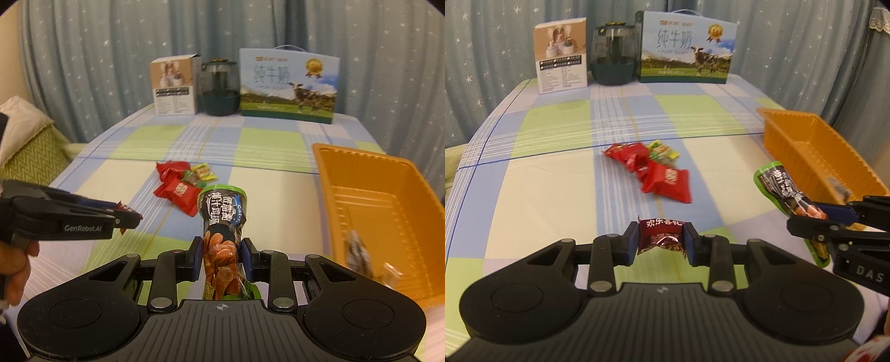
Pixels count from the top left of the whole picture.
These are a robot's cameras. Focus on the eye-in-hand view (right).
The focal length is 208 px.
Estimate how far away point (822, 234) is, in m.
0.12
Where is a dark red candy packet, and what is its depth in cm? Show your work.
Pixel: (662, 235)
Edge pixels: (661, 218), (661, 247)
Size in the image = 247 − 218 = 29 px
Actual size ≈ 2.1 cm
Distance = focal length × actual size ÷ size in the image = 208 × 2.1 ÷ 29 = 15.1 cm
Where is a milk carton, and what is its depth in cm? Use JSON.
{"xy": [686, 47], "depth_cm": 48.1}
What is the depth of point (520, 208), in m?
0.22
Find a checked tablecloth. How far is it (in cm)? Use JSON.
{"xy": [557, 178], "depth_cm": 26.2}
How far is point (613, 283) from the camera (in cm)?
6.2
